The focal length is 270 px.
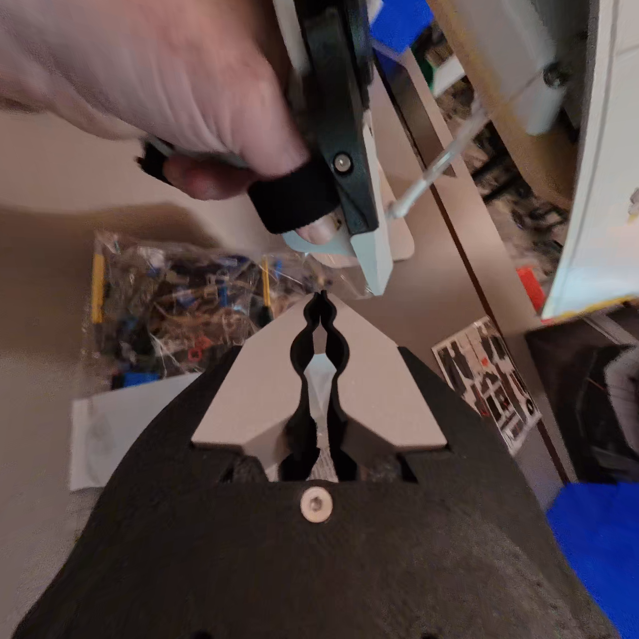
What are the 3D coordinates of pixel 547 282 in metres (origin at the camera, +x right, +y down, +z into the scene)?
(2.403, -0.395, 2.828)

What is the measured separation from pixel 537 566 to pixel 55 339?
202 mm

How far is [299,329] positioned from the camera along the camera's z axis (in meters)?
0.103

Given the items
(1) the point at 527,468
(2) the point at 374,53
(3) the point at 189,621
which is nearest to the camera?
(3) the point at 189,621

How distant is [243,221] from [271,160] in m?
0.128

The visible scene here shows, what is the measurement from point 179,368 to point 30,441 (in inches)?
2.70

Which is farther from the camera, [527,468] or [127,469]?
[527,468]

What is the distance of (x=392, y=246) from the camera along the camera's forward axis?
31.6 centimetres

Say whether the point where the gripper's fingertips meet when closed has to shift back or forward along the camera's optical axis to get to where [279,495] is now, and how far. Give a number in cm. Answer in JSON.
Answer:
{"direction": "back", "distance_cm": 10.2}

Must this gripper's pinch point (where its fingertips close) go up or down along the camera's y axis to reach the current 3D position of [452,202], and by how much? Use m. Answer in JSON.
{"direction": "up", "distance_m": 0.181}

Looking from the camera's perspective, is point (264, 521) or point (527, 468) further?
point (527, 468)

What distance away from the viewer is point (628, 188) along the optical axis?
0.133m

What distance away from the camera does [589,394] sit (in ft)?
1.191

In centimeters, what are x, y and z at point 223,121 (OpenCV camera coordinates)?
(-3.3, -6.8, 9.3)

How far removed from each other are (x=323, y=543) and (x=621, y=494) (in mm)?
443

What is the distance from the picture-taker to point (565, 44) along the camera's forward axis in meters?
0.126

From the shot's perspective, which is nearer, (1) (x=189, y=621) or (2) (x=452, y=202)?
(1) (x=189, y=621)

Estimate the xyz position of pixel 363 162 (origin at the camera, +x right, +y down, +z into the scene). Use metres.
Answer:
(0.016, -0.057, 0.097)

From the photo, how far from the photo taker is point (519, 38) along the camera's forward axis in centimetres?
13.0

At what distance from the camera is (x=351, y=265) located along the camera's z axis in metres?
0.270

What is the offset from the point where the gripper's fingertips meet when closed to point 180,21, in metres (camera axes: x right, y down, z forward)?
(-0.040, -0.071, -0.076)

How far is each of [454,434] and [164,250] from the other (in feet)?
0.645

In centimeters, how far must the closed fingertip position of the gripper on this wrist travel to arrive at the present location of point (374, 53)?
55.9

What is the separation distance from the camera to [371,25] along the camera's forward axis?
466mm

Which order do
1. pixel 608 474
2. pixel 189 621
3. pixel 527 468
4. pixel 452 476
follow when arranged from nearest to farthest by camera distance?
pixel 189 621 < pixel 452 476 < pixel 527 468 < pixel 608 474

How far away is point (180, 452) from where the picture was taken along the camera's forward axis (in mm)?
62

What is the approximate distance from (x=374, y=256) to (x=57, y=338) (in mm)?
172
